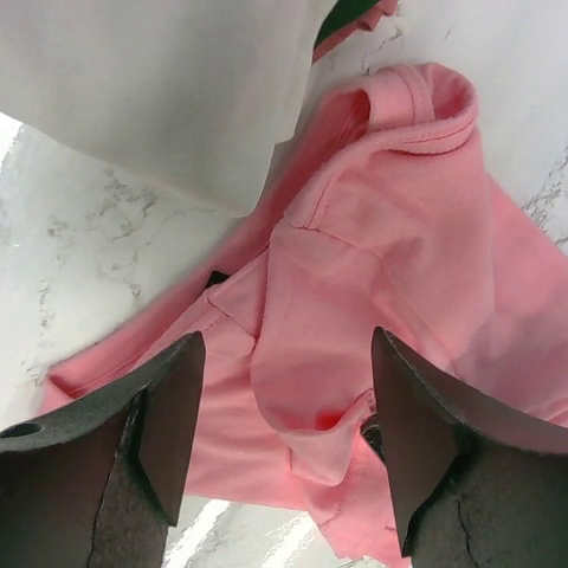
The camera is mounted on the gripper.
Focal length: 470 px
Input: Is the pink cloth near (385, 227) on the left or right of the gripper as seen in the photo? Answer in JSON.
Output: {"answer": "right"}
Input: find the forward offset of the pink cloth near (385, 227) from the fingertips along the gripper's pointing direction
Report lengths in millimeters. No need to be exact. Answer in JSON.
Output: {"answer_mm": 44}
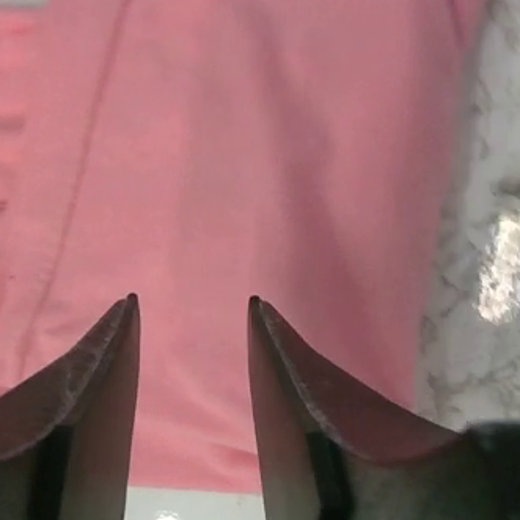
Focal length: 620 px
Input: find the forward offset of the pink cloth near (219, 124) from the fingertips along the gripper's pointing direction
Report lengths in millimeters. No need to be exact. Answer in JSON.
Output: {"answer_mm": 86}
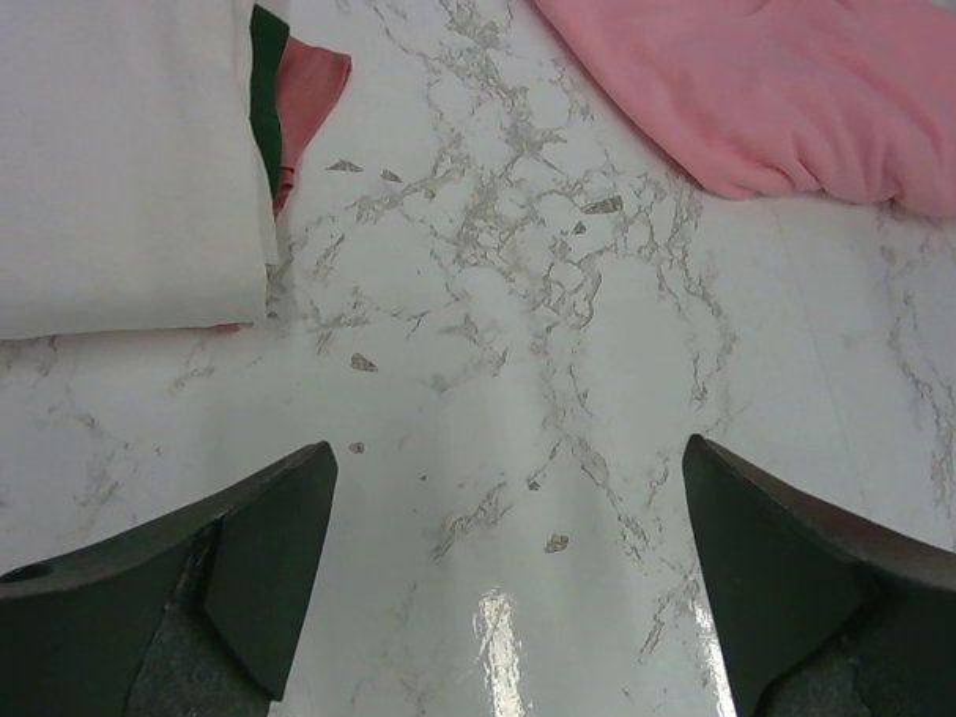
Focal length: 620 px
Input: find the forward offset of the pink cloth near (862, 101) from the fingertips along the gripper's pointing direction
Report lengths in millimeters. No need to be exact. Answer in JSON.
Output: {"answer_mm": 258}
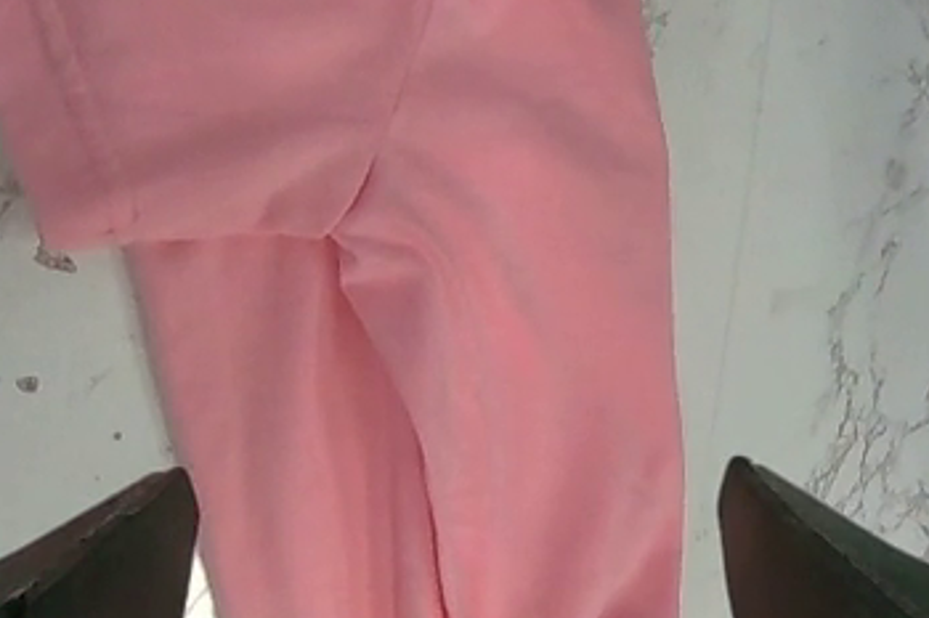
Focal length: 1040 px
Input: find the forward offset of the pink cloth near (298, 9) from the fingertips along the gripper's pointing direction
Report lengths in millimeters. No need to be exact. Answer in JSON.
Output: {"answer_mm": 178}
